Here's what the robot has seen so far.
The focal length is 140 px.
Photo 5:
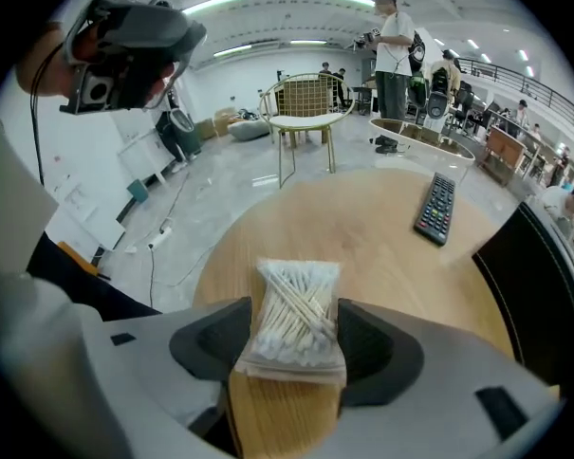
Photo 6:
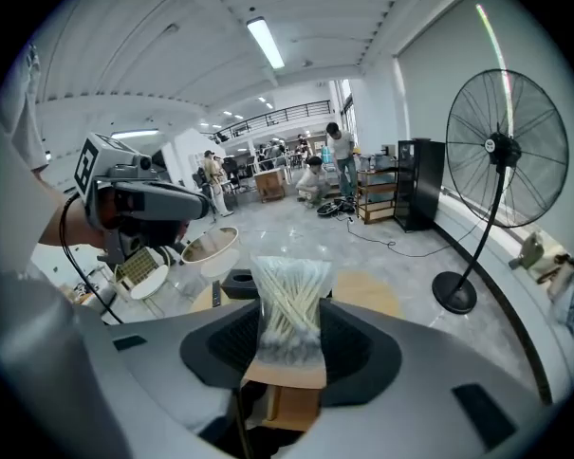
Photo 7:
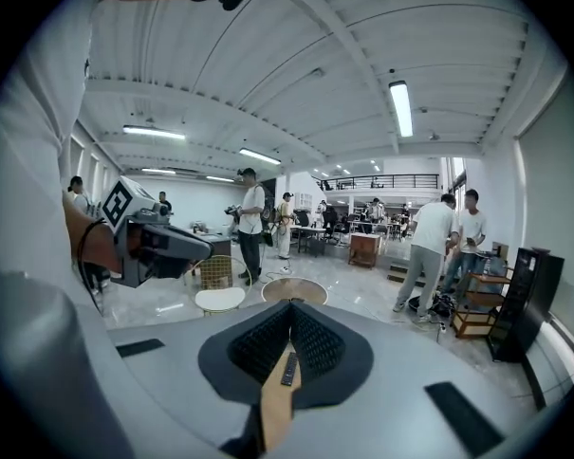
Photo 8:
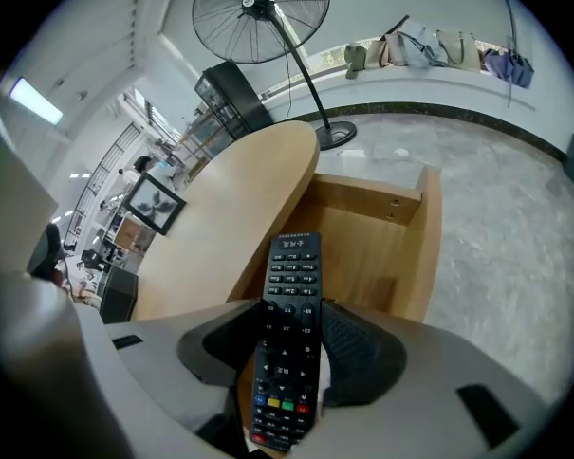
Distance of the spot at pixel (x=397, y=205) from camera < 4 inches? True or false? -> False
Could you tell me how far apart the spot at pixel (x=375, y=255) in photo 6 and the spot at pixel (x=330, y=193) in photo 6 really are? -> 79.1 inches
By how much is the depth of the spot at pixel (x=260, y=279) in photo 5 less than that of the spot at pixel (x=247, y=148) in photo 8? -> 6.3 inches
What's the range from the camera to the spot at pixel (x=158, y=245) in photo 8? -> 12.8 inches
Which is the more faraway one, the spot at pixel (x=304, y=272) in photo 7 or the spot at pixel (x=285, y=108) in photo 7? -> The spot at pixel (x=304, y=272) in photo 7
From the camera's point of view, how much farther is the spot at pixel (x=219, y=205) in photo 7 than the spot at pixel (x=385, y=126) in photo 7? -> 144.7 inches
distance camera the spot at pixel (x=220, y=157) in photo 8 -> 16.5 inches
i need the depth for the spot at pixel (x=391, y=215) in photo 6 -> 69.5 inches
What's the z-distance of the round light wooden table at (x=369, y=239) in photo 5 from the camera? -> 6.0 inches
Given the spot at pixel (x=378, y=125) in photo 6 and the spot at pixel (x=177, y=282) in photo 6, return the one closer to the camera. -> The spot at pixel (x=177, y=282) in photo 6
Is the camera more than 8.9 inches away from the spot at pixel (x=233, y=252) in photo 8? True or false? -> False
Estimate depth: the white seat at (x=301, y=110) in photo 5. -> 52.0 inches
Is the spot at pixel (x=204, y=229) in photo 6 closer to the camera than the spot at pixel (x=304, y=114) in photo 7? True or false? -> False
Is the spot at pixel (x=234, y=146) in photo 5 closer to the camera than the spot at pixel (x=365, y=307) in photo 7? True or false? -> False
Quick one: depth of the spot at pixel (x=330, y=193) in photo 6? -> 119.1 inches
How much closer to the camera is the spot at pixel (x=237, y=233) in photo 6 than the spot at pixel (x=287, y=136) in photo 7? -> 52.9 inches
